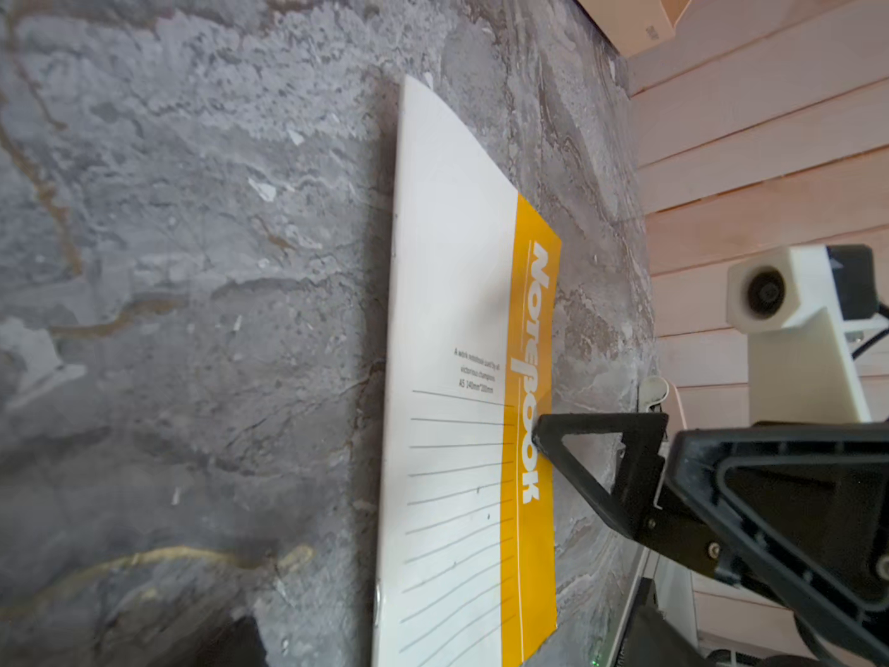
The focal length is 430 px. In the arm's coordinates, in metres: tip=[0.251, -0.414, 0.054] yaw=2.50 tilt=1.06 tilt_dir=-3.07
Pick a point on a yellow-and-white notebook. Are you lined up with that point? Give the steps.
Yellow-and-white notebook: at (467, 612)
Where the gripper would land, going straight down: (336, 595)
Offset right in the picture ≈ 0.063 m
Offset up in the picture ≈ -0.021 m
Picture right, in the arm's axes = (cos(yaw), sin(yaw)) = (cos(2.50), sin(2.50)) = (-0.801, 0.598)
Picture up, in the arm's axes = (-sin(yaw), cos(yaw)) = (-0.598, -0.801)
Move = offset right × picture right + offset up × picture up = 0.063 × (-0.801, 0.598) + (-0.021) × (-0.598, -0.801) = (-0.038, 0.054) m
New position = tip + move = (0.251, -0.414) + (-0.038, 0.054) = (0.213, -0.360) m
Distance to move = √((-0.038)² + 0.054²) = 0.066 m
Lined up (within 0.02 m)? 0.066 ≥ 0.02, so no
